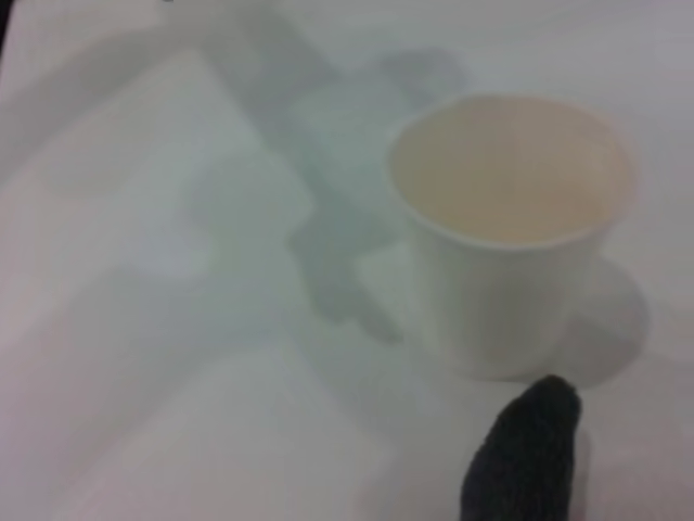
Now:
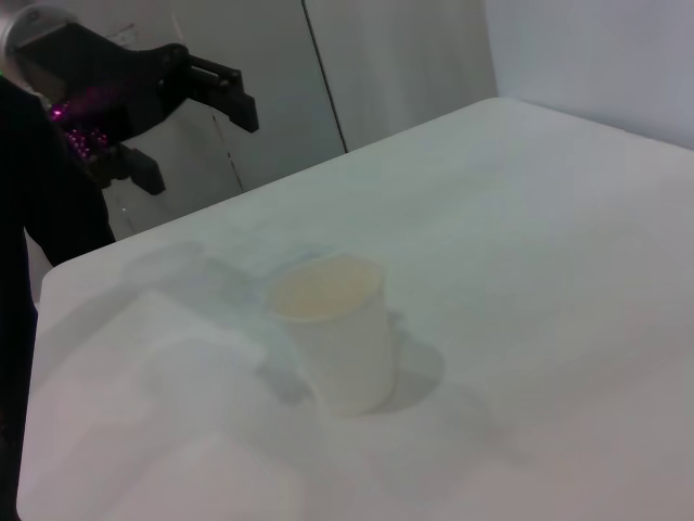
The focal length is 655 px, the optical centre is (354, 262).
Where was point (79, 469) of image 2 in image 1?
[36, 358]
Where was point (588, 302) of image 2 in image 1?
out of view
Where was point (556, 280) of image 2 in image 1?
out of view
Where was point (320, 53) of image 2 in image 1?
out of view
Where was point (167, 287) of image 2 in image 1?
[185, 59]
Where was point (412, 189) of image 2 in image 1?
out of view
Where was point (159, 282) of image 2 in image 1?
[174, 49]
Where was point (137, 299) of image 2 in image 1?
[140, 69]
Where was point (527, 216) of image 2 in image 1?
out of view
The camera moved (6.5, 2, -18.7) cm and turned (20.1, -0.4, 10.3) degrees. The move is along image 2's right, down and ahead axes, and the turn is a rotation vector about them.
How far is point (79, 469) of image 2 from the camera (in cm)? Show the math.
Same point in image 1: (36, 358)
Lens distortion: small
With the camera's turn undone = (36, 358) rotated by (-20.1, 0.4, -10.3) degrees = (45, 682)
Parallax in y = 682 − 469 = 213 px
Pixels from centre = 682 − 262 = 420 px
Depth = (focal length × move down − pixels from centre × move ahead) / parallax = (655 × 2 − 420 × (-18.7)) / 213 = (1310 − (-7854)) / 213 = 9164 / 213 = 43.0 cm
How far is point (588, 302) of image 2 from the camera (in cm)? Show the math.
Same point in image 1: out of view, so can't triangulate
Depth by eye ≈ 45.4 cm
